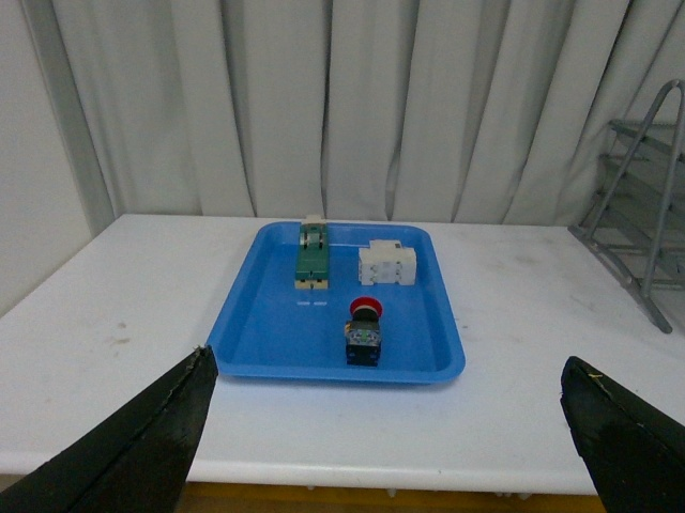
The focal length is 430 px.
The axial distance from the jaws to the blue tray @ column 276, row 330 is 0.320m.
Relative to the gripper, the blue tray @ column 276, row 330 is on the left.
